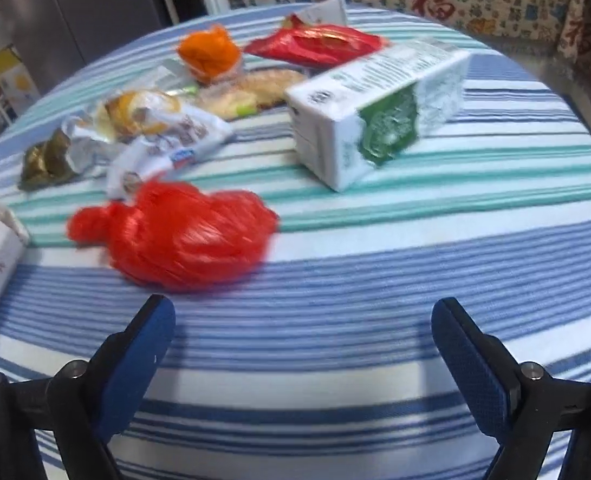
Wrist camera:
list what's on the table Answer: There's a tied-up red plastic bag, a white and green box, a shiny red packet, an orange bundle, several crumpled wrappers or packets, and part of another pale item at the left edge.
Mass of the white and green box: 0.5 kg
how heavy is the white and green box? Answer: The white and green box has a mass of 0.5 kg.
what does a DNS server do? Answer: It translates domain names into the IP addresses computers use to reach each other.
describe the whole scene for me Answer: A gripper with two dark fingers is open over a table covered with a cloth. A red plastic bundle sits in front of the gripper, with a carton and an assortment of colorful packets further back. Some patterned fabric is visible in the background at the top right.
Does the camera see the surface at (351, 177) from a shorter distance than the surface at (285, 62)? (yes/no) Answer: yes
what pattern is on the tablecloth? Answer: Blue, green and white stripes
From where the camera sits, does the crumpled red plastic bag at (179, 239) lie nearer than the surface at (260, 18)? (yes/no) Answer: yes
